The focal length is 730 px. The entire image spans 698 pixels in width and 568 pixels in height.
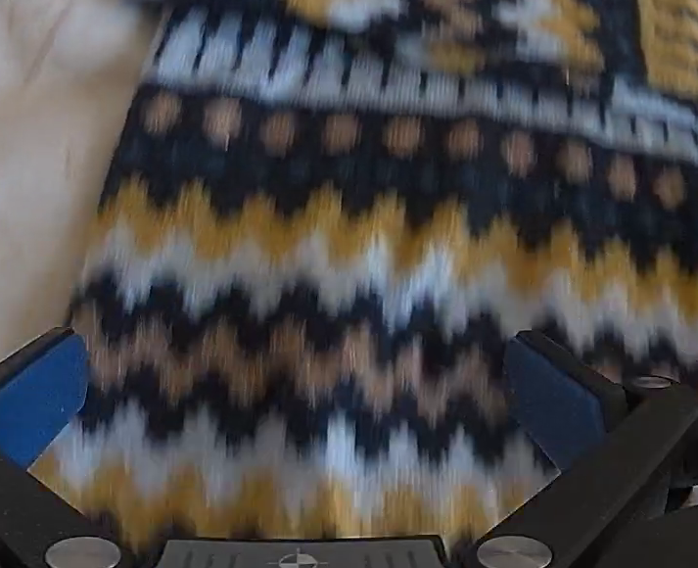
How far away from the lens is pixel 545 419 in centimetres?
12.5

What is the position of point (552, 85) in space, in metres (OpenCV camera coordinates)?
(0.064, -0.060, 0.214)

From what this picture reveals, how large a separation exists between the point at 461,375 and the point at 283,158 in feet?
0.249

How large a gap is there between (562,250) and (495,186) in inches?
1.03

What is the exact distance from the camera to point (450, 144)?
0.205 meters

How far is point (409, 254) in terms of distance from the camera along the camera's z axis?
19.1cm

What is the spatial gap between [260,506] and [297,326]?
4.5cm

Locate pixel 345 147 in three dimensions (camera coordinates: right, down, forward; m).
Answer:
(-0.001, -0.038, 0.201)

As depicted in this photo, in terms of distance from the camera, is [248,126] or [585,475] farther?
[248,126]

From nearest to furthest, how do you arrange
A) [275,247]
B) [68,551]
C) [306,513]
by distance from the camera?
[68,551] < [306,513] < [275,247]

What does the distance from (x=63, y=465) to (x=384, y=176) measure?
11.3 cm

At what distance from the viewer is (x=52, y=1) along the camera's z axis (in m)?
0.211

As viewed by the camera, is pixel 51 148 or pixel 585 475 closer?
pixel 585 475

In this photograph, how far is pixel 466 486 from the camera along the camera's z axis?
175 mm

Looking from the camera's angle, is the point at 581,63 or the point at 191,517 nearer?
the point at 191,517

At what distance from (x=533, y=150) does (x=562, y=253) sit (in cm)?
3.3

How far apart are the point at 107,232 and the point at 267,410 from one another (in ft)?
0.209

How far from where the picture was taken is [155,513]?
0.160 m

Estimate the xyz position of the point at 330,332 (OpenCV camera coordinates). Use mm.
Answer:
(-4, 12, 177)

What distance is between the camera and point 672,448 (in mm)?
84

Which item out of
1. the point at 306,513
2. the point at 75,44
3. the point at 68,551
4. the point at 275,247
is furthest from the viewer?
the point at 75,44

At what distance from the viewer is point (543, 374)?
0.127 meters

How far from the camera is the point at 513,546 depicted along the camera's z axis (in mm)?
68
